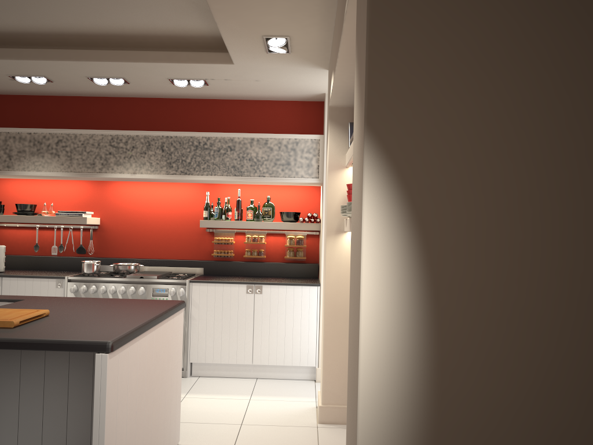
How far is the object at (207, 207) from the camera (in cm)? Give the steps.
Endpoints: (207, 191), (206, 219)
Physical span ≈ 32.6 cm
Span in the image = √((207 - 206)² + (219 - 191)²) = 28 px
Focal length ≈ 510 px
Distance = focal length · physical span / span in the image = 510 · 32.6 / 28 = 593.8 cm
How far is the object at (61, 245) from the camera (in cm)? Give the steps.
Endpoints: (63, 226), (60, 252)
Physical span ≈ 31.9 cm
Span in the image = √((63 - 60)² + (252 - 226)²) = 26 px
Distance = focal length · physical span / span in the image = 510 · 31.9 / 26 = 625.7 cm
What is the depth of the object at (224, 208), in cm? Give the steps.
Endpoints: (225, 197), (224, 220)
Physical span ≈ 27.2 cm
Span in the image = √((225 - 224)² + (220 - 197)²) = 23 px
Distance = focal length · physical span / span in the image = 510 · 27.2 / 23 = 603.1 cm
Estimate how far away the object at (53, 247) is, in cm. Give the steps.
Endpoints: (54, 226), (54, 255)
Physical span ≈ 35.3 cm
Span in the image = 255 - 226 = 29 px
Distance = focal length · physical span / span in the image = 510 · 35.3 / 29 = 620.8 cm
